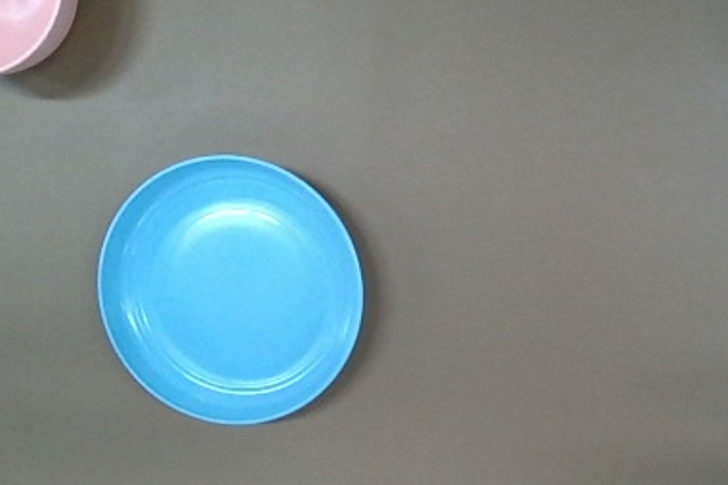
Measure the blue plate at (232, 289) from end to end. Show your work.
Physical size ≈ 20.0 cm
Opposite edges: (231, 155), (231, 422)
Size in pixels = 422 − 155 = 267 px
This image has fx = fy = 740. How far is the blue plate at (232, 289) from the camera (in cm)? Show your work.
Distance from the camera = focal length × physical size / size in pixels = 740 × 20.0 / 267 = 55.4 cm
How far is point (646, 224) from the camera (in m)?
0.535
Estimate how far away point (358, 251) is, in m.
0.552
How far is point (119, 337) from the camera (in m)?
0.556
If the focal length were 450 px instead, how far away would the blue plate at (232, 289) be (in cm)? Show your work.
Distance from the camera = focal length × physical size / size in pixels = 450 × 20.0 / 267 = 33.7 cm
